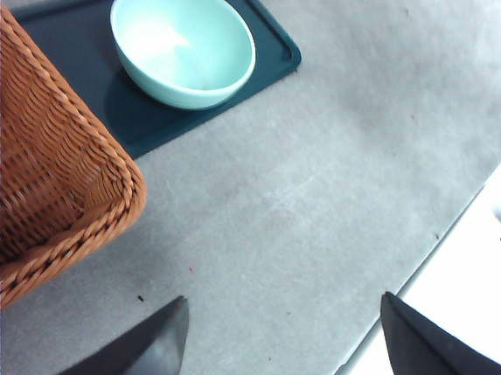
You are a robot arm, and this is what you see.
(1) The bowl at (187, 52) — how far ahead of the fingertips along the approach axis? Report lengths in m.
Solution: About 0.318 m.
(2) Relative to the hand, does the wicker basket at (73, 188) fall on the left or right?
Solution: Left.
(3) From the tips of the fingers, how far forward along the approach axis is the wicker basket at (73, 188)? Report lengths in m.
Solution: About 0.178 m.
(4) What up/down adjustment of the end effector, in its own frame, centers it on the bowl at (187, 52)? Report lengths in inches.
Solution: Up by 3.1 in.
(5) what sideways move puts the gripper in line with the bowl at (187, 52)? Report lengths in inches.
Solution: Left by 3.9 in.
